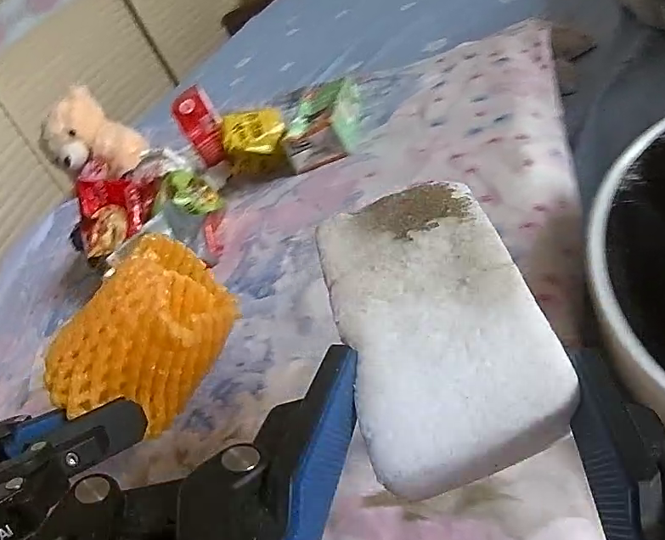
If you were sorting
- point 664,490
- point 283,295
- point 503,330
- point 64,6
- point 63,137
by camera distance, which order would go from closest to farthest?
point 664,490 → point 503,330 → point 283,295 → point 63,137 → point 64,6

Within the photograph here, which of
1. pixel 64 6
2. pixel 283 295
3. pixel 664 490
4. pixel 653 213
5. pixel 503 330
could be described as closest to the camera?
pixel 664 490

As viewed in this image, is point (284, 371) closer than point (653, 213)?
No

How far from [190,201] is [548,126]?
281 millimetres

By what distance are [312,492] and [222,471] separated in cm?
1.5

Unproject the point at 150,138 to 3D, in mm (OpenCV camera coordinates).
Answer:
(-363, -241, 956)

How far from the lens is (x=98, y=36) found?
1811 mm

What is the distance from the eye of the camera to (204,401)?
0.28 metres

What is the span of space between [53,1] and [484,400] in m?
2.16

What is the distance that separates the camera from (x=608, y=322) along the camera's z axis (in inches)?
6.40

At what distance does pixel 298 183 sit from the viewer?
1.299ft

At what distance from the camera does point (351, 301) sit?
0.13 meters

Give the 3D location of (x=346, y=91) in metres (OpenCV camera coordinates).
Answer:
(0.008, -0.147, 0.417)

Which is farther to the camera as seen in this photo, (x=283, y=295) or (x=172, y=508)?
(x=283, y=295)

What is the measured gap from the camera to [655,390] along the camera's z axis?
14.0 centimetres

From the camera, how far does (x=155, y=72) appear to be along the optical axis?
207.0 cm

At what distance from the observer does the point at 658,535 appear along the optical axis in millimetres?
57

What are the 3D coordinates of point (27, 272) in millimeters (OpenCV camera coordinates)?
(-433, 14, 645)

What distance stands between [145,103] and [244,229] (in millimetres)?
1910

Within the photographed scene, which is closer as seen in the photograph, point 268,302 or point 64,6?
point 268,302

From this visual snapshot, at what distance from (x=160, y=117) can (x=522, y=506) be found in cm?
113.4

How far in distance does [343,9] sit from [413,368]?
1.20 metres

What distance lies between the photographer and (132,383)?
0.609ft
